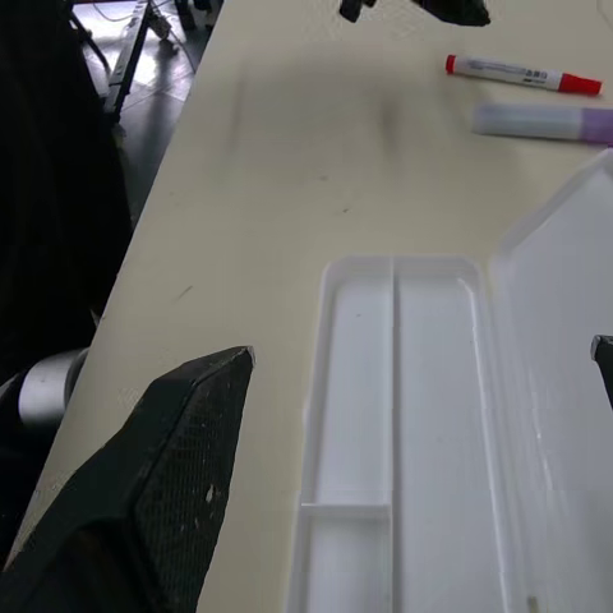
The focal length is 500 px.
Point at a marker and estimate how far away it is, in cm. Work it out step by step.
Location: (549, 79)
Edges: (446, 62), (599, 88)
Size in the image = sqrt((599 - 446)^2 + (88 - 62)^2) = 155 px
Real size ≈ 13.0 cm
Depth = focal length * real size / size in the image = 500 * 13.0 / 155 = 41.9 cm
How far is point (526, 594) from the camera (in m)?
0.185
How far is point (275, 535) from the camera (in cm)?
21.3
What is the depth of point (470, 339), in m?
0.263
